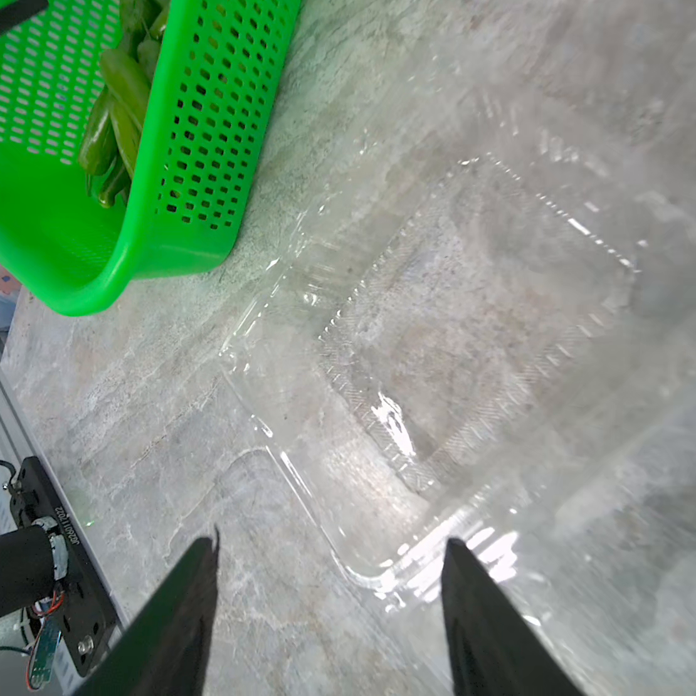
Moving straight along its axis, the tool tip reaches the level of the basket at 203,107 after 18.2 cm.
The basket at 203,107 lies to the gripper's left.
